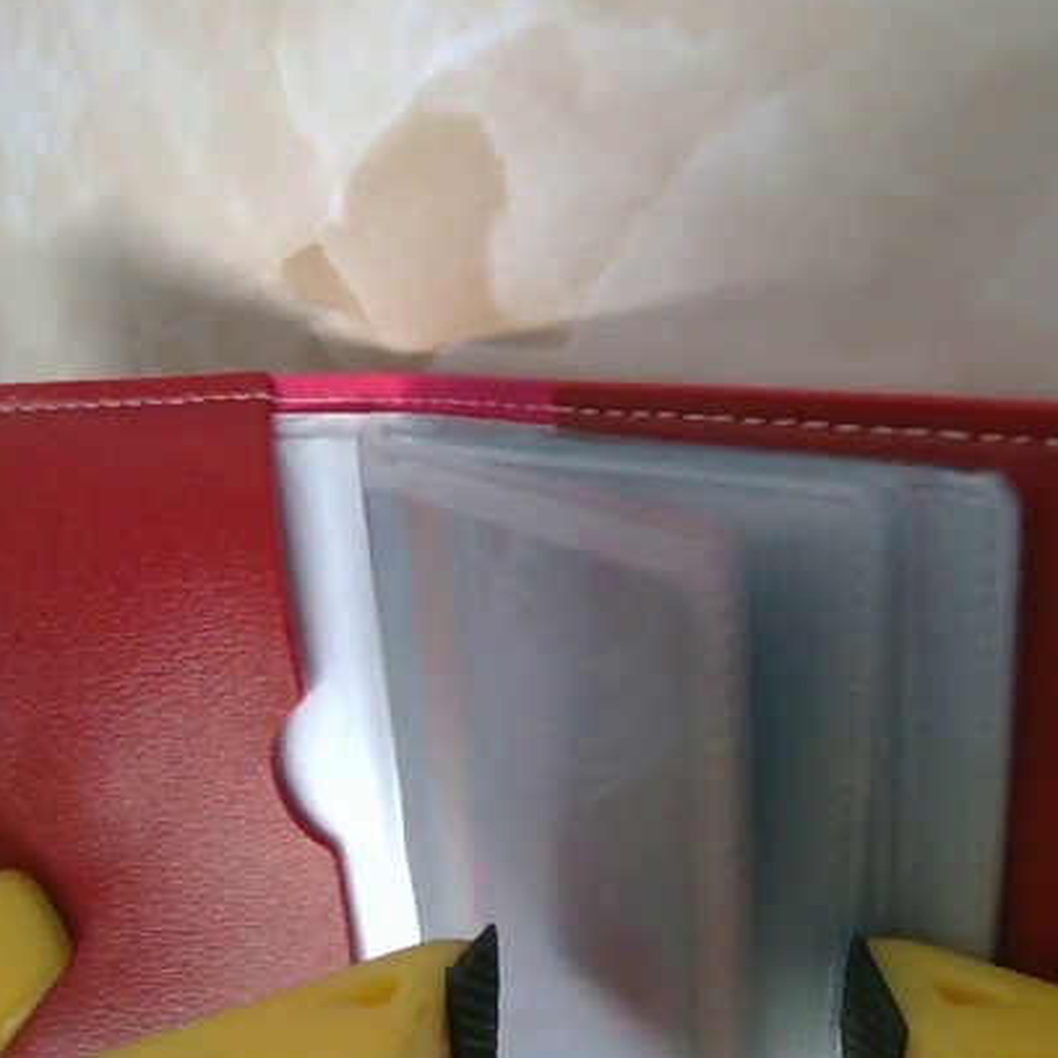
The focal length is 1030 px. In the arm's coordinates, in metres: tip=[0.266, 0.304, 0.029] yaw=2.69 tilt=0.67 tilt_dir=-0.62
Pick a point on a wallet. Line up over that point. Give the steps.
Wallet: at (689, 684)
Spot straight below the gripper: (700, 961)
Error right in the image ≈ -0.002 m
Error up in the image ≈ 0.028 m
Image right, in the arm's axes = (cos(yaw), sin(yaw)) = (cos(2.69), sin(2.69)) = (-0.900, 0.436)
Image up, in the arm's axes = (-sin(yaw), cos(yaw)) = (-0.436, -0.900)
Move = error right × image right + error up × image up = -0.002 × (-0.900, 0.436) + 0.028 × (-0.436, -0.900) = (-0.010, -0.026) m
Goal = tip + move = (0.266, 0.304) + (-0.010, -0.026) = (0.256, 0.278) m
Length of the move = √((-0.010)² + (-0.026)²) = 0.028 m
Already lined up (within 0.02 m)? 0.028 ≥ 0.02, so no
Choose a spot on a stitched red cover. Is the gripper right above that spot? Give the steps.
Stitched red cover: at (79, 538)
Spot straight below the gripper: (700, 961)
Error right in the image ≈ -0.088 m
Error up in the image ≈ 0.028 m
Image right, in the arm's axes = (cos(yaw), sin(yaw)) = (cos(2.69), sin(2.69)) = (-0.900, 0.436)
Image up, in the arm's axes = (-sin(yaw), cos(yaw)) = (-0.436, -0.900)
Move = error right × image right + error up × image up = -0.088 × (-0.900, 0.436) + 0.028 × (-0.436, -0.900) = (0.067, -0.064) m
Goal = tip + move = (0.266, 0.304) + (0.067, -0.064) = (0.333, 0.240) m
Length of the move = √(0.067² + (-0.064)²) = 0.093 m
Lined up (within 0.02 m)? 0.093 ≥ 0.02, so no
